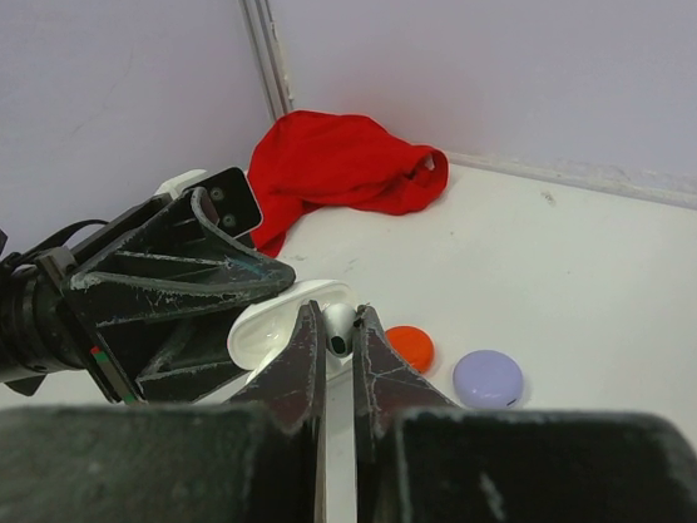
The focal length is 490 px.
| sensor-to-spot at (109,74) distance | 0.638 m |
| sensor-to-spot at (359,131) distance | 0.656 m |
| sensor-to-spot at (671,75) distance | 0.446 m |
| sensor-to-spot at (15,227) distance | 0.616 m |
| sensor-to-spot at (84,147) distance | 0.644 m |
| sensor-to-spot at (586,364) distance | 0.361 m |
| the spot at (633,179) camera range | 0.521 m |
